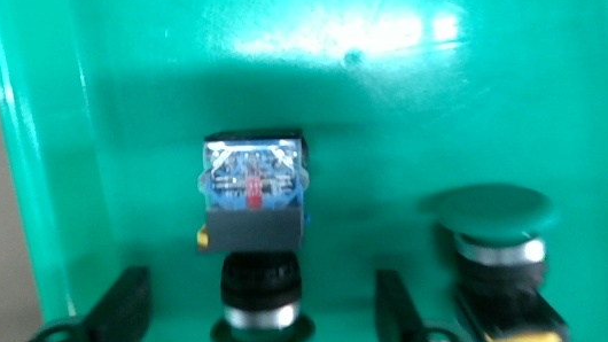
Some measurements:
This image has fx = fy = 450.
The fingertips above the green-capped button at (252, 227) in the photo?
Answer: no
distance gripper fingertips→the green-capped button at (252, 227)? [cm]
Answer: 2.8
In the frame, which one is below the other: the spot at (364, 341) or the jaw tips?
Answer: the spot at (364, 341)
